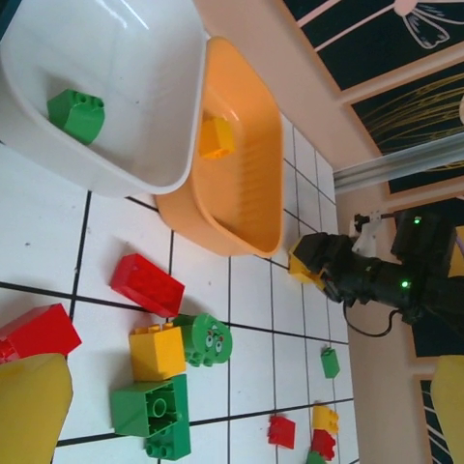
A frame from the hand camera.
Should someone push the yellow block at pixel 156,347 rightward, as the camera sees it, to bring it within the gripper's reach? Answer: Yes.
Would pushing the yellow block at pixel 156,347 toward the gripper mean moving it rightward in the camera's view? Answer: Yes.
Relative to the white tub at pixel 132,53, is the camera's pointing error a leftward one? Answer: No.
